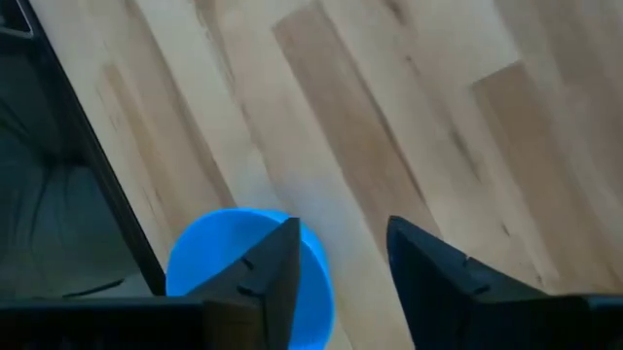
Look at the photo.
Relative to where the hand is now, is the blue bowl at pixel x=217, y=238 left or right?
left
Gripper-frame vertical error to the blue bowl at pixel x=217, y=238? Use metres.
Move 0.061 metres down.
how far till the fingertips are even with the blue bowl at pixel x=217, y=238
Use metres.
Close to 0.091 metres.
